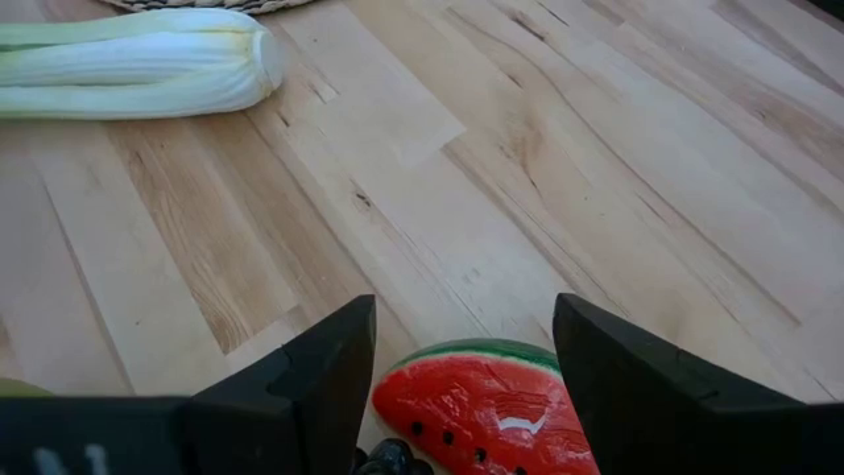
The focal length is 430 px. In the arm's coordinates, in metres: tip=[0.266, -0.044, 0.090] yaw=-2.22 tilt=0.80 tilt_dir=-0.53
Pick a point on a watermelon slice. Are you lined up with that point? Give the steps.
Watermelon slice: at (487, 404)
Spot straight below the gripper: (475, 355)
Offset right in the picture ≈ 0.004 m
Offset up in the picture ≈ -0.017 m
Picture right, in the arm's axes = (cos(yaw), sin(yaw)) = (cos(-2.22), sin(-2.22)) = (-0.605, -0.797)
Picture up, in the arm's axes = (-sin(yaw), cos(yaw)) = (0.797, -0.605)
Move = offset right · picture right + offset up · picture up = 0.004 · (-0.605, -0.797) + (-0.017) · (0.797, -0.605) = (-0.016, 0.007) m
Goal = tip + move = (0.266, -0.044) + (-0.016, 0.007) = (0.250, -0.037) m
Distance to move = √((-0.016)² + 0.007²) = 0.017 m
Lined up (within 0.02 m)? 0.017 < 0.02, so yes
